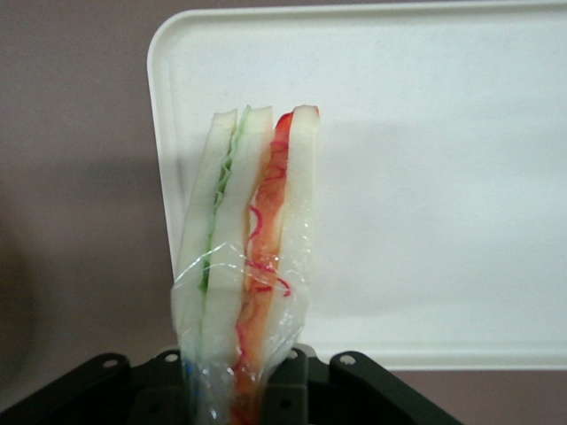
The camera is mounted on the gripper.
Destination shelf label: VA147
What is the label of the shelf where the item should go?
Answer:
VA147
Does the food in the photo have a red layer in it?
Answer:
Yes, it does.
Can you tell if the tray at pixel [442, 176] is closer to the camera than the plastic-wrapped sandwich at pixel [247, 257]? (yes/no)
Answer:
no
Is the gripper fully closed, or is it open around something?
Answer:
Open around something
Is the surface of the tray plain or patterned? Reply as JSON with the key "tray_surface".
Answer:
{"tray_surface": "plain"}
